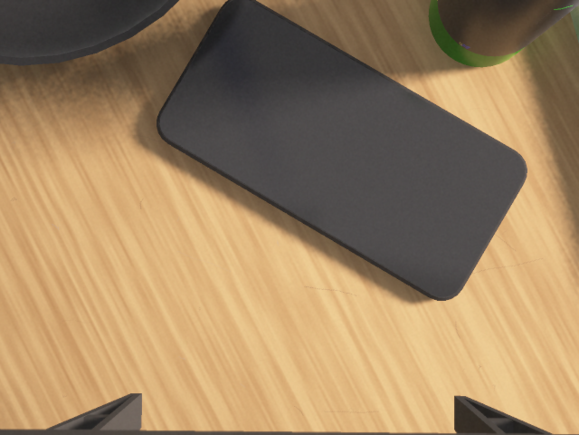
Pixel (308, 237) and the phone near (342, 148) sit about 1.7 in from each other.
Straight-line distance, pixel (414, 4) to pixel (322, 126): 2.8 in.
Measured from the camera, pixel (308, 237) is 9.1 in away.
